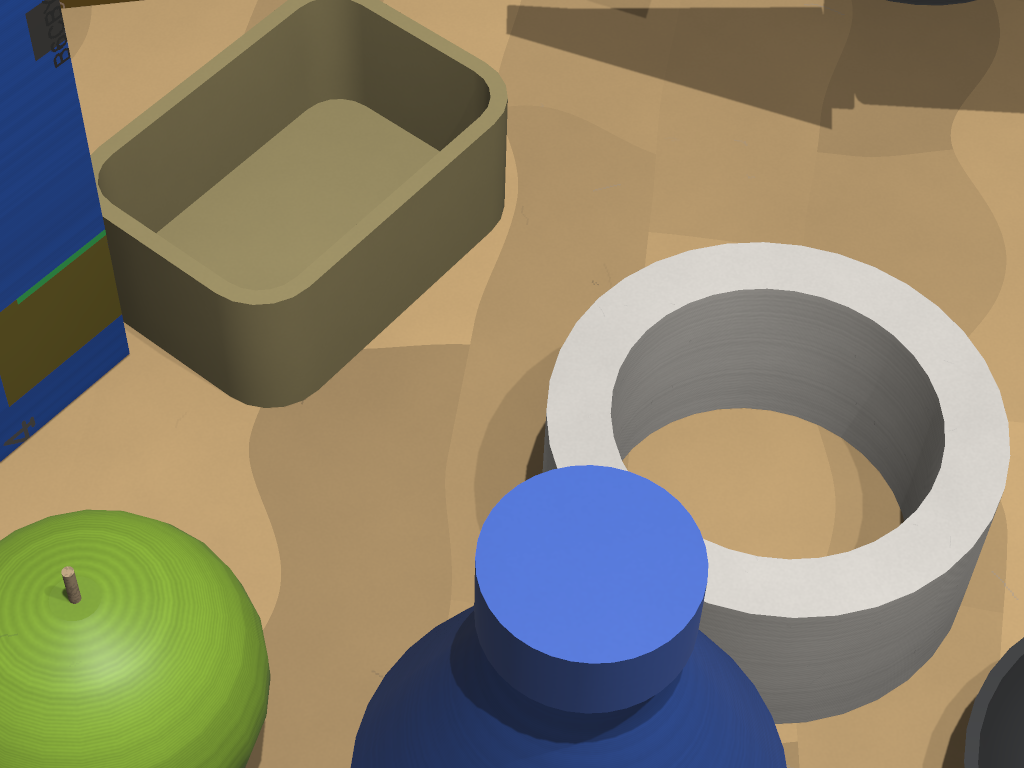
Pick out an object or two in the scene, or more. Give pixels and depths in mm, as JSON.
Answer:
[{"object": "tray", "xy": [295, 188], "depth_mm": 573}]

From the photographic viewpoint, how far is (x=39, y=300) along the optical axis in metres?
0.495

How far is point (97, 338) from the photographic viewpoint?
52.4cm

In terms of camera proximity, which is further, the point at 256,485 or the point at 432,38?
the point at 432,38

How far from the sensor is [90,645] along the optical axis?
0.414 metres

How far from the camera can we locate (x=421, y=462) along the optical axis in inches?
20.58

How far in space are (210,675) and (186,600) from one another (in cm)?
1.6

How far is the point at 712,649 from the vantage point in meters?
0.307

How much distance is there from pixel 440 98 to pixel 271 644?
6.39 inches

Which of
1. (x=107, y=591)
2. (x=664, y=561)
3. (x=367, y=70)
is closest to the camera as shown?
(x=664, y=561)

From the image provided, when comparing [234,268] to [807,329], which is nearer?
[807,329]

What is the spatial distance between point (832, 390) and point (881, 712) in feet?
0.272

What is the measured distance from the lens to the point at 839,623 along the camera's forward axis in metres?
0.446

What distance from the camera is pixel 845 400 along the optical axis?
519 millimetres

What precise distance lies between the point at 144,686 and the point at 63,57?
0.457 ft

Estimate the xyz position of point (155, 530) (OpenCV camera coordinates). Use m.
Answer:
(-0.075, 0.031, 0.439)

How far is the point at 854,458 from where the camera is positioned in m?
0.527

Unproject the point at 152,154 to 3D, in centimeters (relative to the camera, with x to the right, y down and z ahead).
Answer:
(-9.3, -6.0, 54.1)
